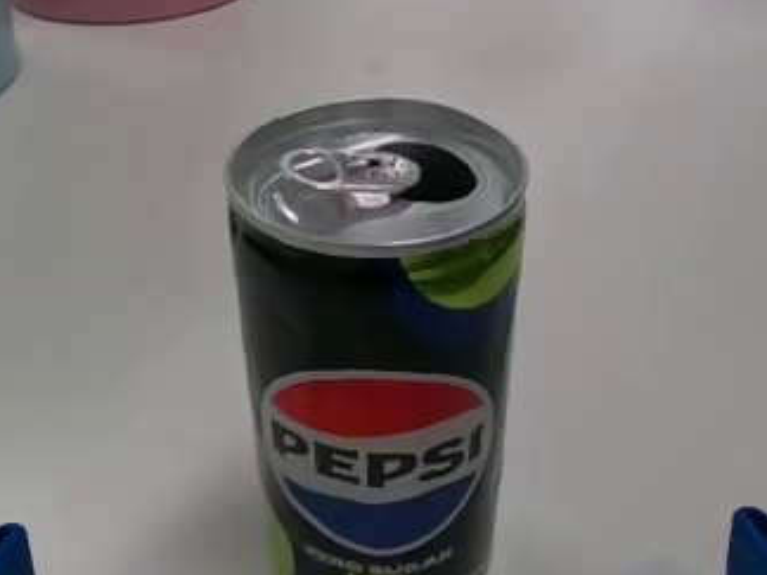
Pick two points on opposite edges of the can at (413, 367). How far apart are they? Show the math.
Real span: about 4.8 cm
Opposite edges: (247, 367), (507, 367)
Apparent span = 507 - 247 = 260 px
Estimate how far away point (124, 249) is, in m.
0.33
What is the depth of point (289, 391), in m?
0.16
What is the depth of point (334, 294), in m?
0.15
